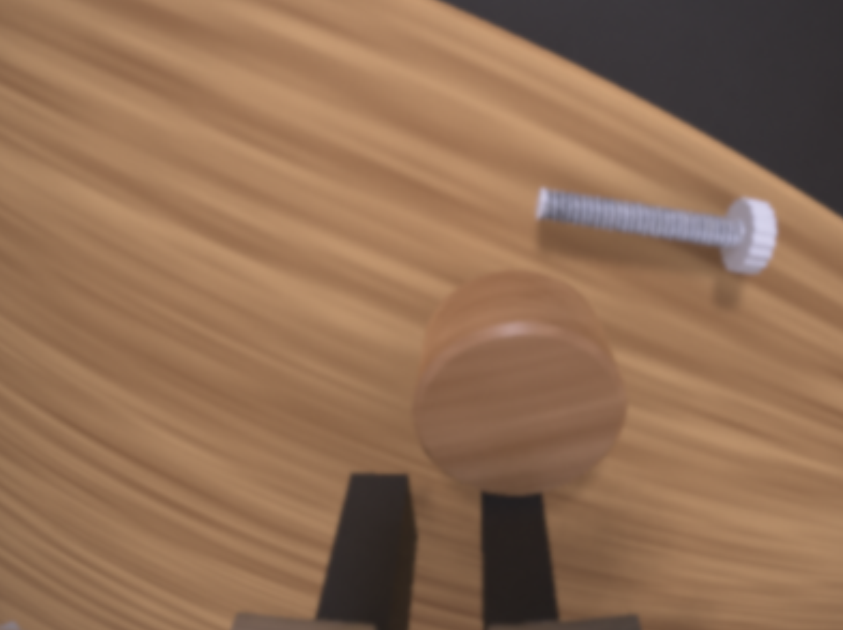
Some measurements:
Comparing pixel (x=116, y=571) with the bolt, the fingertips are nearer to the bolt.
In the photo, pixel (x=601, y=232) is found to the right of the gripper.
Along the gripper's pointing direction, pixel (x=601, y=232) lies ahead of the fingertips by 15 mm.
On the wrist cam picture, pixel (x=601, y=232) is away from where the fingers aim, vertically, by 56 mm up.
